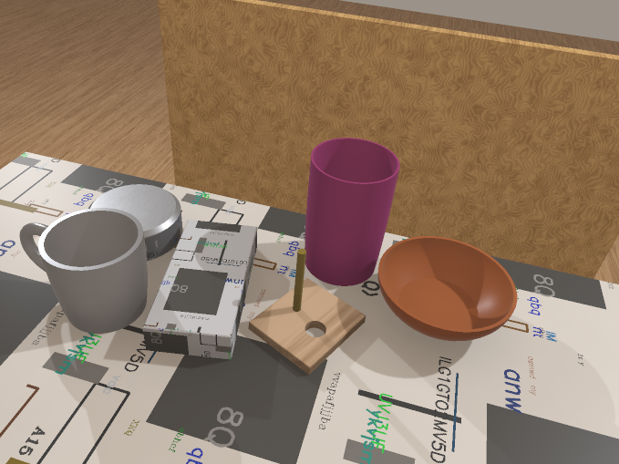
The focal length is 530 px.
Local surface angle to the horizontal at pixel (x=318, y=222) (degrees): 89
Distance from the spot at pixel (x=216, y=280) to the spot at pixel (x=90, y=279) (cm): 9.9
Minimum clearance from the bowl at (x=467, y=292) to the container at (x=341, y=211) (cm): 0.8
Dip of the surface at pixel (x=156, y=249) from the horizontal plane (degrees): 90
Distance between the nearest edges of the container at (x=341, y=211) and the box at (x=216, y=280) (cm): 4.5
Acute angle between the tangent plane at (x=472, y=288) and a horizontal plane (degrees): 41
